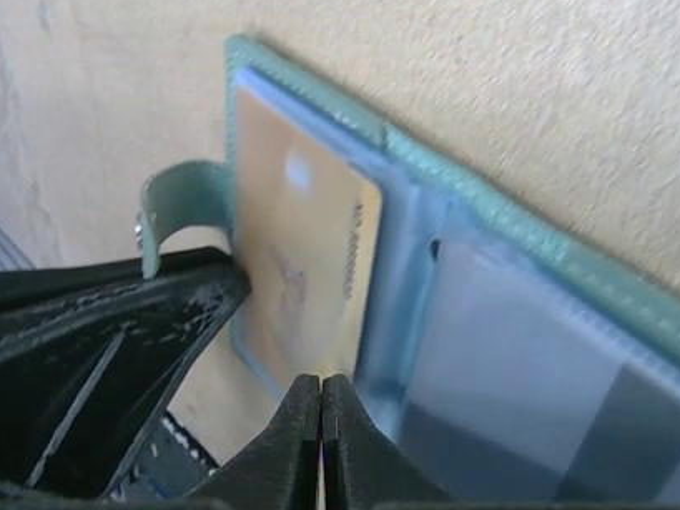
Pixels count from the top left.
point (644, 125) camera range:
0.089 m.
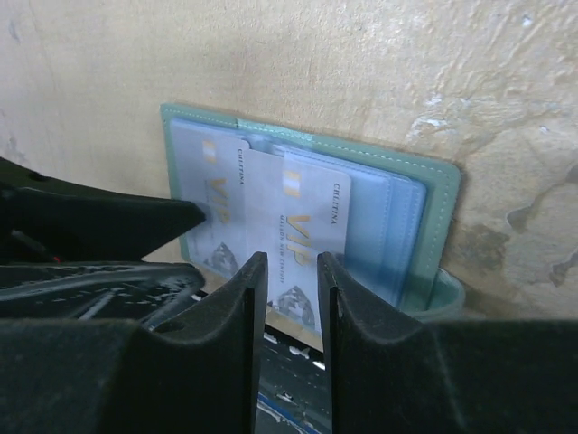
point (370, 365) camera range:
0.048 m.
